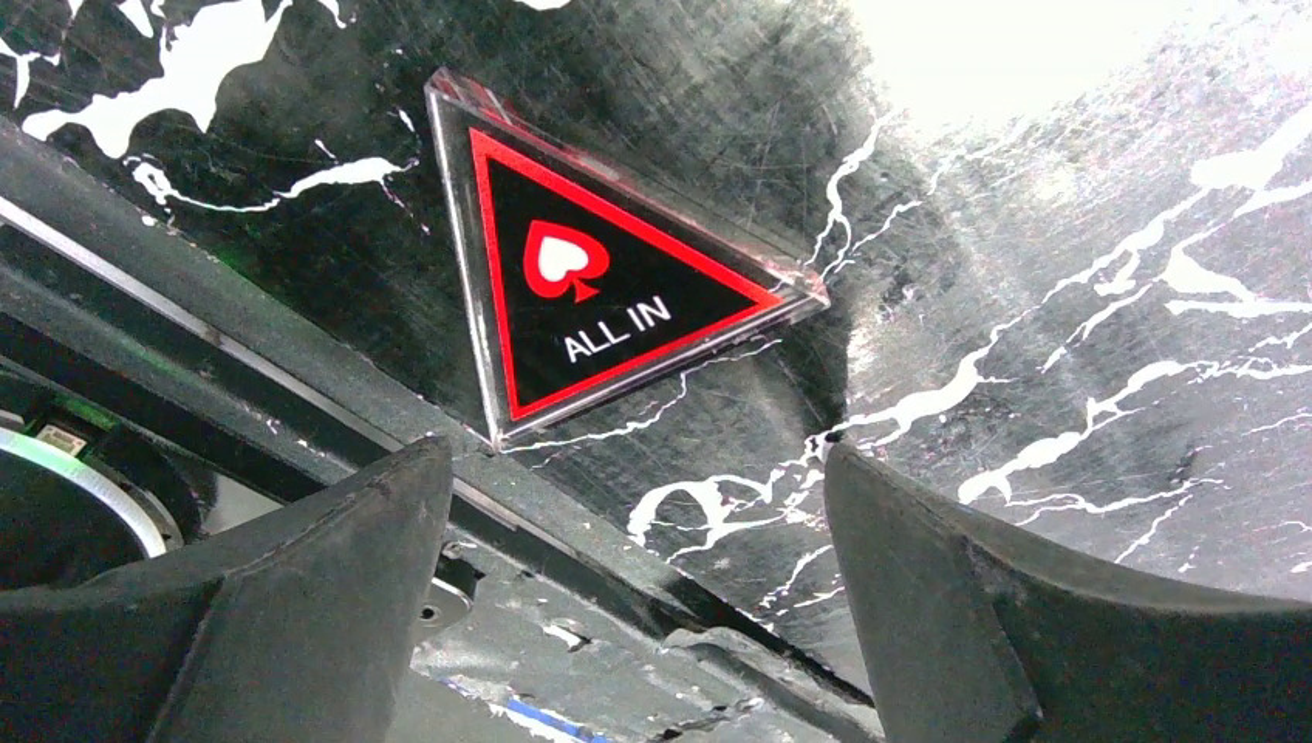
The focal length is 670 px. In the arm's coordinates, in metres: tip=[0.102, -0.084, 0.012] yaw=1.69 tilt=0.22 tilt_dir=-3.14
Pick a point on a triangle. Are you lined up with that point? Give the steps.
Triangle: pixel (613, 297)
Where the gripper would land: (633, 456)
Offset right in the picture ≈ -0.003 m
Offset up in the picture ≈ 0.046 m
Picture right, in the arm's axes = (cos(yaw), sin(yaw)) = (cos(1.69), sin(1.69)) = (-0.119, 0.993)
Picture up, in the arm's axes = (-sin(yaw), cos(yaw)) = (-0.993, -0.119)
Move = offset right * picture right + offset up * picture up = -0.003 * (-0.119, 0.993) + 0.046 * (-0.993, -0.119) = (-0.045, -0.008) m
New position = tip + move = (0.102, -0.084) + (-0.045, -0.008) = (0.057, -0.092) m
Length of the move = sqrt((-0.045)^2 + (-0.008)^2) = 0.046 m
Lined up (within 0.02 m)? 0.046 >= 0.02, so no
